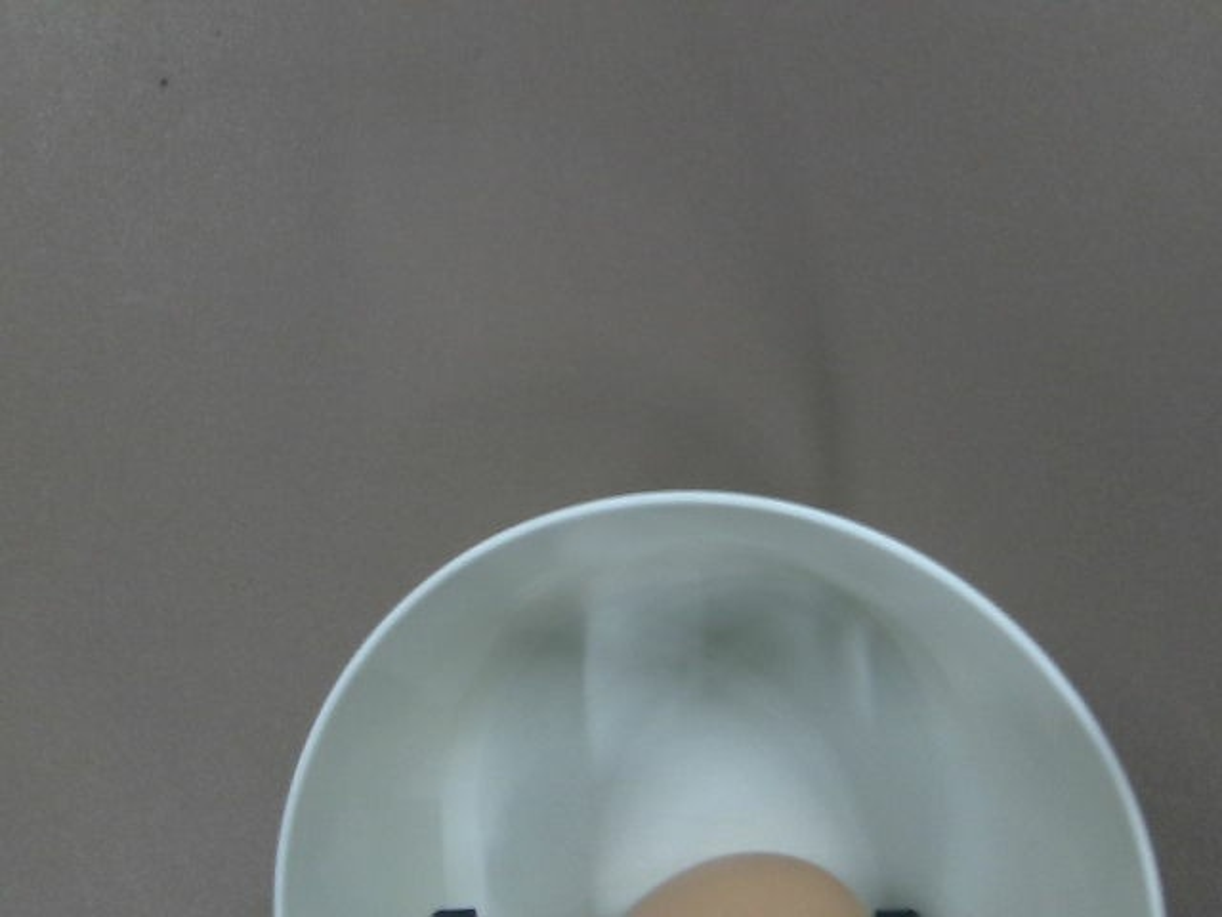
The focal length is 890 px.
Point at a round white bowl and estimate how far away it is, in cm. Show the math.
Position in the image: (646, 686)
Opposite edges: (325, 704), (1083, 704)
Span in pixels = 1083 − 325 = 758 px
Actual span ≈ 13.0 cm
Depth = focal length × actual span / span in pixels = 890 × 13.0 / 758 = 15.3 cm
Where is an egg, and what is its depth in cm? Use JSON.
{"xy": [745, 883], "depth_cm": 15.3}
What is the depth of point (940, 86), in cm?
16.2
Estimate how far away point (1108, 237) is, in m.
0.158
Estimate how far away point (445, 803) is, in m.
0.161
